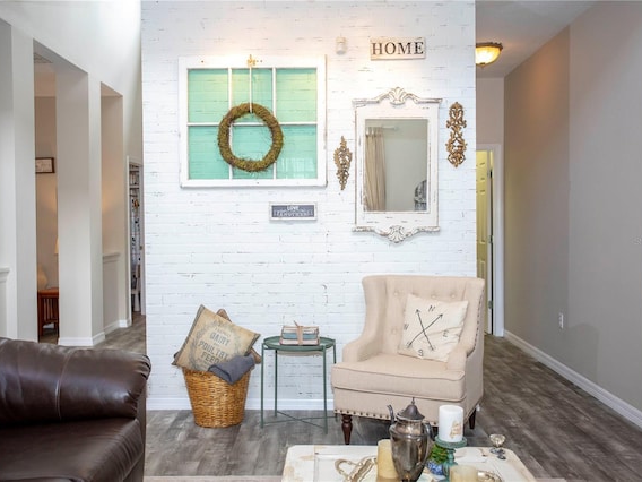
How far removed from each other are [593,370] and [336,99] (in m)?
2.63

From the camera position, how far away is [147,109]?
3731 mm

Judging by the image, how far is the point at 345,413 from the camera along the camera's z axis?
10.0 feet

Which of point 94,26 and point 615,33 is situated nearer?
point 615,33

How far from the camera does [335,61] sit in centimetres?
373

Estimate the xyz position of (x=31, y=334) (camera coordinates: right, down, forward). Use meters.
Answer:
(-2.40, 0.77, 4.75)

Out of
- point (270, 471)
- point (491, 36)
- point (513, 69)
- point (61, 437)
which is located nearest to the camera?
point (61, 437)

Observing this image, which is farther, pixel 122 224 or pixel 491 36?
pixel 122 224

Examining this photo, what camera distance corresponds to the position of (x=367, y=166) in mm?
3751

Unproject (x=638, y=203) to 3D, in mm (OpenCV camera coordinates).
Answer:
(1917, -229, 3523)

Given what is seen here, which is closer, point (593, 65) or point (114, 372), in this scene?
point (114, 372)

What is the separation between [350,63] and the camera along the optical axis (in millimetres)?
3737

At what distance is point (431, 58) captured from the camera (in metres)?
3.72

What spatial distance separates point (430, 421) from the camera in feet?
9.45

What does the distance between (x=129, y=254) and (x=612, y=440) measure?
5.57 metres

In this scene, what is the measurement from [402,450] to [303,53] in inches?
107

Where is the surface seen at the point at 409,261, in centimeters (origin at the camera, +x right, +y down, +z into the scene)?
(58, 14, 378)

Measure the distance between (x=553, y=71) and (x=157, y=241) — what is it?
137 inches

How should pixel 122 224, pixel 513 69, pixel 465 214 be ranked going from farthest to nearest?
pixel 122 224
pixel 513 69
pixel 465 214

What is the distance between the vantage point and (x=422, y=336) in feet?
11.0

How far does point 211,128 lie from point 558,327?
3212mm

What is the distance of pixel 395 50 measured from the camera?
12.2ft

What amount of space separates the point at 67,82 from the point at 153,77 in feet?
8.50
